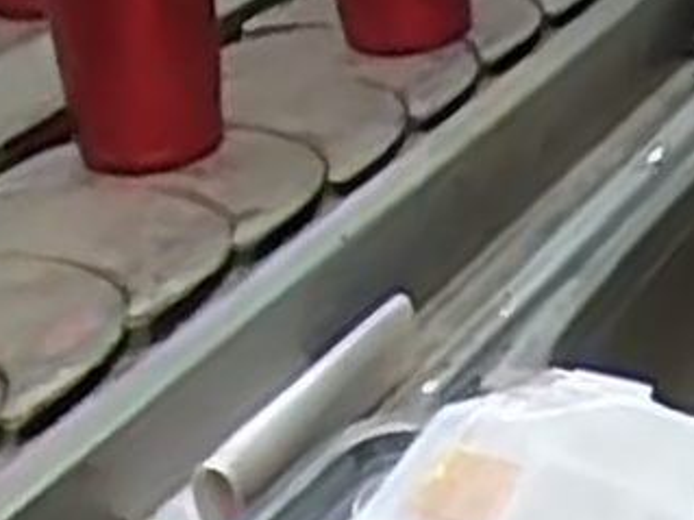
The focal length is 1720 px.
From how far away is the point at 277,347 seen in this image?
76.4 centimetres

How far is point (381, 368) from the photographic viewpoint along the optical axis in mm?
719

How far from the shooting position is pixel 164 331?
29.39 inches

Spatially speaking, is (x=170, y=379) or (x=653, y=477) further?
(x=170, y=379)

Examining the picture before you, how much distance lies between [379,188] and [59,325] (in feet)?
0.520

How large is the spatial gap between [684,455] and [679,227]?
31.4cm

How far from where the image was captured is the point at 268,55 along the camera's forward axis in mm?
1015

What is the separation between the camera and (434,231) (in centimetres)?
83.7

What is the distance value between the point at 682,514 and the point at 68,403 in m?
0.258

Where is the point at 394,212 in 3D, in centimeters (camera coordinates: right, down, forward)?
(2.2, -2.2, 79.9)

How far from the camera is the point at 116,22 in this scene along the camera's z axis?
0.874m

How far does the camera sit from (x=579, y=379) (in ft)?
2.191

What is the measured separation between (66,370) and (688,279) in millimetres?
394

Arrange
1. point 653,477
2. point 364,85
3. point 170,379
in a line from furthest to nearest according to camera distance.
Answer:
point 364,85
point 170,379
point 653,477

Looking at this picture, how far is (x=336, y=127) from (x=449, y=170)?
107mm

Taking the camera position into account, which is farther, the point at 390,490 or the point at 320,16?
the point at 320,16

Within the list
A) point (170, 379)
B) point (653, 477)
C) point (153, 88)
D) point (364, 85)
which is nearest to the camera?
point (653, 477)

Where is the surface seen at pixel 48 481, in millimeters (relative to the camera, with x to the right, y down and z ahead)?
(-109, 81, 641)

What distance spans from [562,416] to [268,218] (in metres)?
0.221

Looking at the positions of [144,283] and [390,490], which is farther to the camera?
[144,283]

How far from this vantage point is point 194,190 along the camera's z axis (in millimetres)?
875

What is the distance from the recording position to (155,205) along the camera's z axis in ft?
2.826

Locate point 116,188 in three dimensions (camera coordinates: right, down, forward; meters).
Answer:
(-0.119, -0.037, 0.893)
